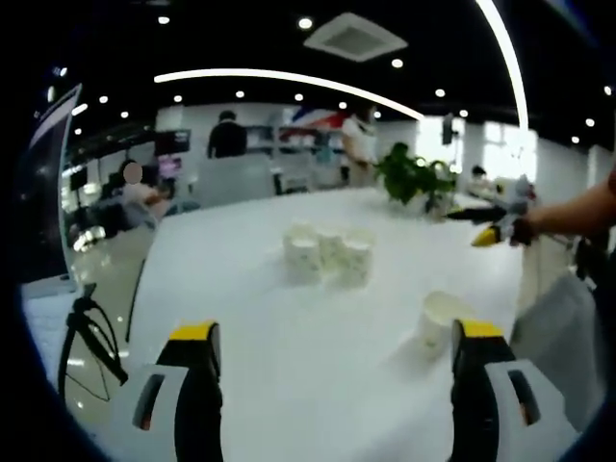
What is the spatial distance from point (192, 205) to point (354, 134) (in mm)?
1710

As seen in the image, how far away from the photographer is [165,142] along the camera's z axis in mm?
1825

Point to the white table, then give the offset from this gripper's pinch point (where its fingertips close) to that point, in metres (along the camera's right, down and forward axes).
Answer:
(289, 365), offset (-0.051, 0.121, 0.108)

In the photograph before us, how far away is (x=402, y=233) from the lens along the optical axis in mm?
690

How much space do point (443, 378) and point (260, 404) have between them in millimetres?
237

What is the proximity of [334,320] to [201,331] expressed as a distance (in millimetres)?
258

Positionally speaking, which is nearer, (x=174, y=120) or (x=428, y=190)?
(x=428, y=190)

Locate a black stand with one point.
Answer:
[85, 337]

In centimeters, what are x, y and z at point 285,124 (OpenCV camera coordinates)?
(-117.3, -300.1, 484.8)

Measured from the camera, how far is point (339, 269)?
462mm

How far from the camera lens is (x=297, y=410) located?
0.170m

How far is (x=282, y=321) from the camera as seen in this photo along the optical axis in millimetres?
308

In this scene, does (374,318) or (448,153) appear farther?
(448,153)

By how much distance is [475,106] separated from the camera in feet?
10.567

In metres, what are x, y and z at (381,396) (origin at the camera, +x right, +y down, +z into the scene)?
(0.064, 0.193, 0.188)

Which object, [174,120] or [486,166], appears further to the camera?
[486,166]

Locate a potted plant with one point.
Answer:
(412, 177)

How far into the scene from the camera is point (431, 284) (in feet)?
1.338

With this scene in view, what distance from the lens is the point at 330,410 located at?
0.563 feet

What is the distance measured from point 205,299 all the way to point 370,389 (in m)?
0.326
